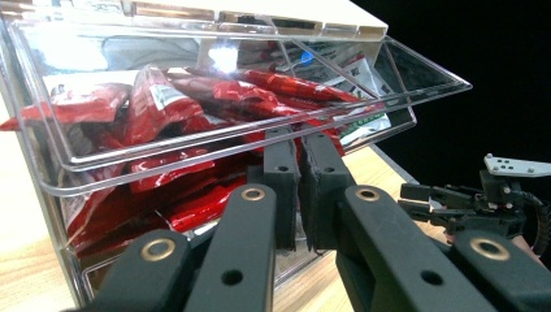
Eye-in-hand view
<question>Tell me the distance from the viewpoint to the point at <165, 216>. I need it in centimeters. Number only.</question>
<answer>9.5</answer>
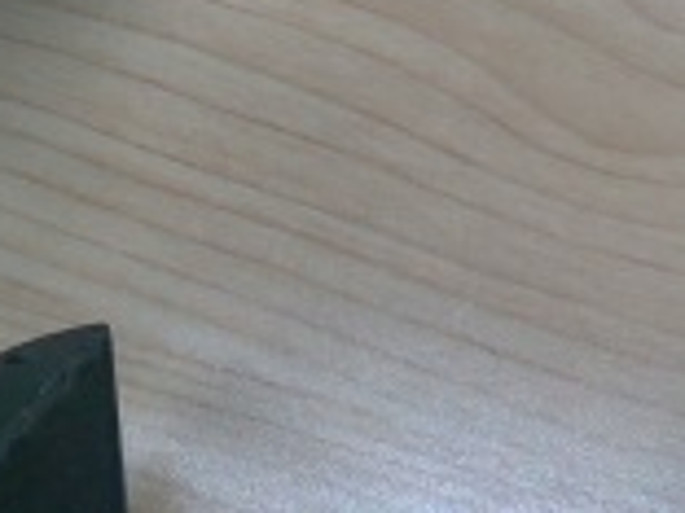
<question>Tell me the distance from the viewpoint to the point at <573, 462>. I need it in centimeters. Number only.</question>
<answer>10.5</answer>
